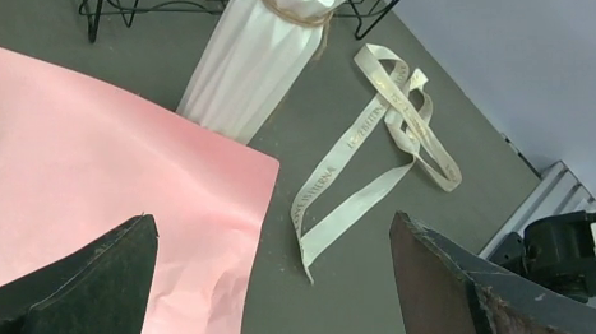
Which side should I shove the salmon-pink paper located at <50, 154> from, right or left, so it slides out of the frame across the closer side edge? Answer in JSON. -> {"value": "right"}
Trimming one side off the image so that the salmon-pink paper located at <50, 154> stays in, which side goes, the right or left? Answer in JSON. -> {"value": "right"}
